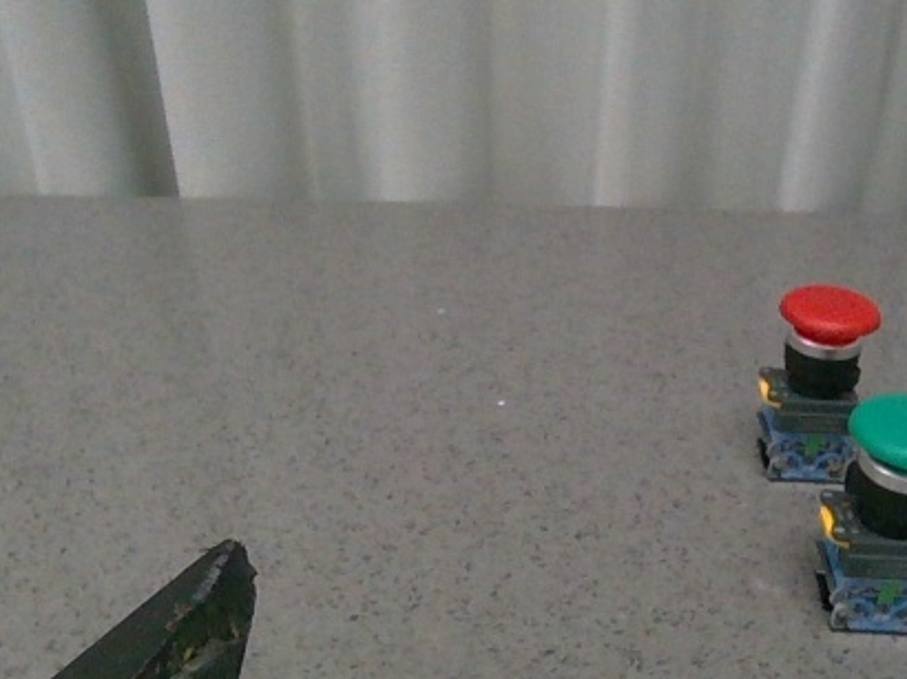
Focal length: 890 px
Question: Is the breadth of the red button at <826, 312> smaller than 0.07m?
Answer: Yes.

